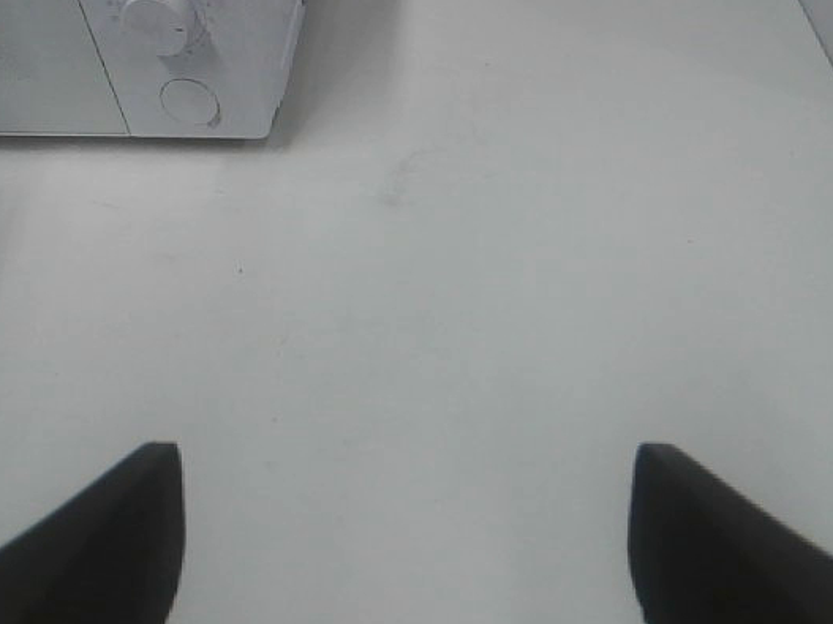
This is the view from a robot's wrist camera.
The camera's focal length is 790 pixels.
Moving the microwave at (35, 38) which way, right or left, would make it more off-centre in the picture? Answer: left
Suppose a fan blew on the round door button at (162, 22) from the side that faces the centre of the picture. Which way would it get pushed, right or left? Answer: left
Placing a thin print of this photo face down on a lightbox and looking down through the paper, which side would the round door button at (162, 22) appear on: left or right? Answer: right
